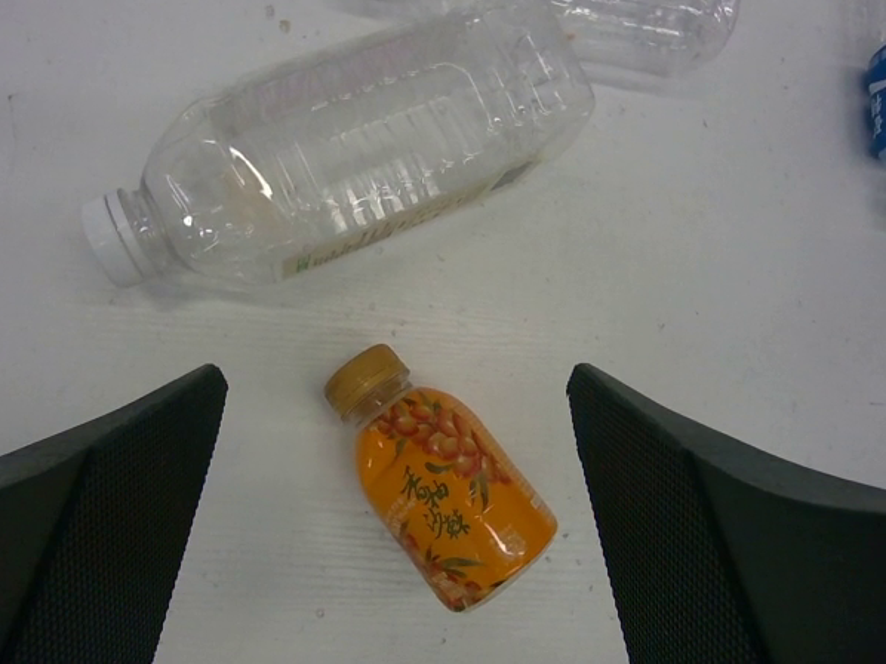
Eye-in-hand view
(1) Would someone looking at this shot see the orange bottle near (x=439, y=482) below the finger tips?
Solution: Yes.
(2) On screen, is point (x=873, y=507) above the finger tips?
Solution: No.
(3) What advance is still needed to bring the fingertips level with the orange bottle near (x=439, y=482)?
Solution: About 1.0 in along the axis.
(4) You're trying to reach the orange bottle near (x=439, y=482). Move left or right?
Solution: Right!
